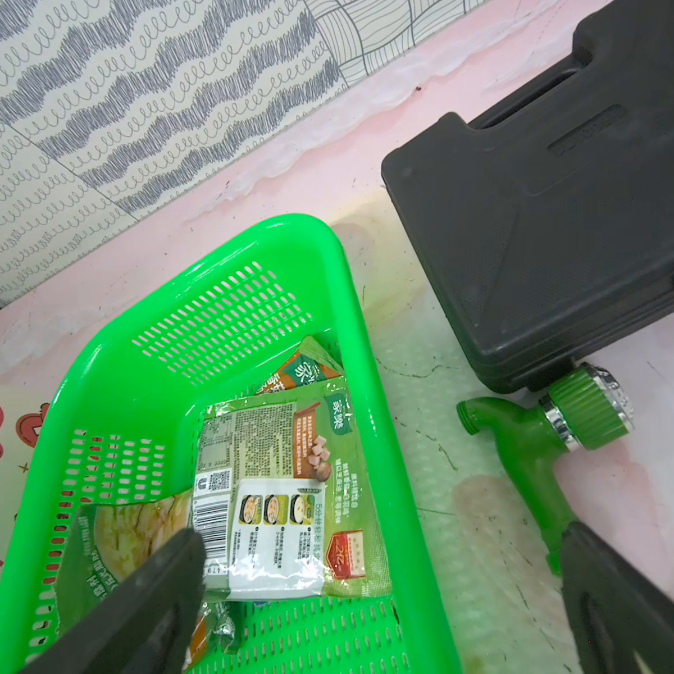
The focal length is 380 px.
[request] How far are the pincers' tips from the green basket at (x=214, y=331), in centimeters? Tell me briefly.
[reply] That's about 26.2 centimeters.
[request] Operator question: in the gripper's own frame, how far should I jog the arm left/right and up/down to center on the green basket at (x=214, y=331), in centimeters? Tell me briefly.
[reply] Move 13.7 centimeters to the left and 5.3 centimeters down.
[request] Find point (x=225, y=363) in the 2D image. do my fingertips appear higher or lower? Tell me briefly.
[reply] The fingertips are lower in the 2D image.
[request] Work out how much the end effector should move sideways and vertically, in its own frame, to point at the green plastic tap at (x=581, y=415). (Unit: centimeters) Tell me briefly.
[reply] You'd move 10.2 centimeters to the right and 3.2 centimeters down.
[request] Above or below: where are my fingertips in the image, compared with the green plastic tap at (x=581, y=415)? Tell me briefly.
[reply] The fingertips appear below the green plastic tap at (x=581, y=415) in the image.
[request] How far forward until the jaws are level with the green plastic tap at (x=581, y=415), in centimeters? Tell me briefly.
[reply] Estimated 8.9 centimeters.
